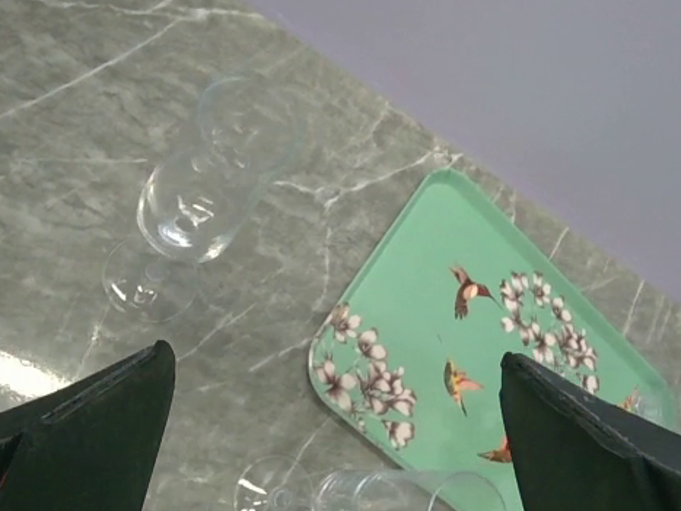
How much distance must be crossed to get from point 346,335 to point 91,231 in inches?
9.08

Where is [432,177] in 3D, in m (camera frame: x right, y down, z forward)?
(0.101, -0.084, 0.627)

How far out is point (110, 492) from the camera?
0.112 meters

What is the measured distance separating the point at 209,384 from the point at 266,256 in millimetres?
125

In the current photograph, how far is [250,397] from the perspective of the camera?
0.467 metres

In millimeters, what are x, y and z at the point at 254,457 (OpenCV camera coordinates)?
(-69, 163, 453)

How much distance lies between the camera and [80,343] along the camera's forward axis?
0.422 metres

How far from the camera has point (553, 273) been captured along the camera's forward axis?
66.6cm

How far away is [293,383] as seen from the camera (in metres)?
0.488

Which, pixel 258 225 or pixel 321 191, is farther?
pixel 321 191

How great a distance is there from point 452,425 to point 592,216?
13.23 inches

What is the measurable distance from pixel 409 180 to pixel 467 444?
28.0 cm

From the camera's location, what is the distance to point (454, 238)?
620 millimetres

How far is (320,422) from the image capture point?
48.8cm

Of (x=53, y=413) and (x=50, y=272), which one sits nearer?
(x=53, y=413)

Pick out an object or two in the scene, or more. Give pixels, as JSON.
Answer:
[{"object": "upright stemmed glass", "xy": [193, 210]}]

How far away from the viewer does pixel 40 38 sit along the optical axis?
48.1 centimetres
